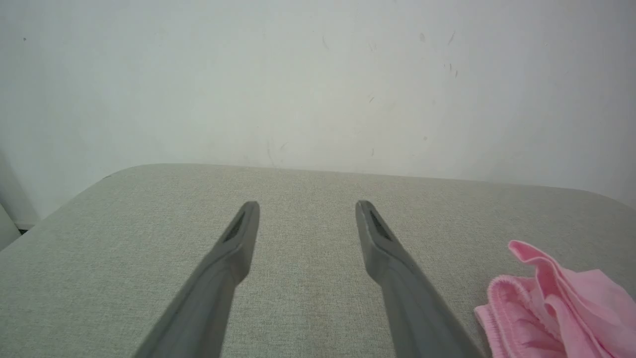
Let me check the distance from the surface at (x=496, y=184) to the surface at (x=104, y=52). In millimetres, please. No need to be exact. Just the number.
858

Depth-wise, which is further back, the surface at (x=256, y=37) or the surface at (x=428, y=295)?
surface at (x=256, y=37)

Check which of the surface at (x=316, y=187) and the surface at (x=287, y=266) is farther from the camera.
surface at (x=316, y=187)

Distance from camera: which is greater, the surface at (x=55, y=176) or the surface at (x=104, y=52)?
surface at (x=55, y=176)

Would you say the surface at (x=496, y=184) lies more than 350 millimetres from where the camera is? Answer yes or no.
Yes.

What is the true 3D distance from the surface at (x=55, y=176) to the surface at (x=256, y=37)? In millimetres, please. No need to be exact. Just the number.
678

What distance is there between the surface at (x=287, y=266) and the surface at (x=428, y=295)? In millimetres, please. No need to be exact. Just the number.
207

